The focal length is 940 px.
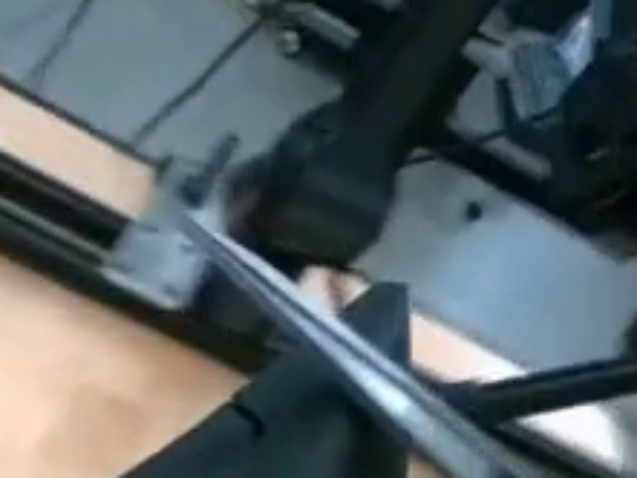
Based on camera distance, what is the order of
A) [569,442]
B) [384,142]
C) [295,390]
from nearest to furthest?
[295,390] < [384,142] < [569,442]

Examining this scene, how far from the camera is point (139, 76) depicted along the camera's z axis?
288.7cm

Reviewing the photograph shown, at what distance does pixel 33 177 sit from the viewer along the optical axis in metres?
0.66

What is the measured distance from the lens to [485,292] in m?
2.88

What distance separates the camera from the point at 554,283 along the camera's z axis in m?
3.17

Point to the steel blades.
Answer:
(393, 407)

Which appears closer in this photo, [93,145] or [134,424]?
[134,424]

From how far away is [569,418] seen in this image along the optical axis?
0.77 meters

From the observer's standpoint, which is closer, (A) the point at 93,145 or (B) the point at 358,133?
(B) the point at 358,133

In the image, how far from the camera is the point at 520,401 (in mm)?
627

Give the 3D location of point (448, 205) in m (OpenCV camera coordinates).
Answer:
(0.460, -0.117, 3.264)

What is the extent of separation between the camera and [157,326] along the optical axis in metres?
0.62

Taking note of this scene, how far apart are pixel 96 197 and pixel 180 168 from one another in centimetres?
8.0

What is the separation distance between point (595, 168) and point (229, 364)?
374mm

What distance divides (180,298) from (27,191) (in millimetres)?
122

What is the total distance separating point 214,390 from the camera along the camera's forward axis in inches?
24.01

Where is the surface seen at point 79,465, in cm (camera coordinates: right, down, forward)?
(-11.8, 11.4, 51.6)

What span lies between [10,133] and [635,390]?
18.50 inches
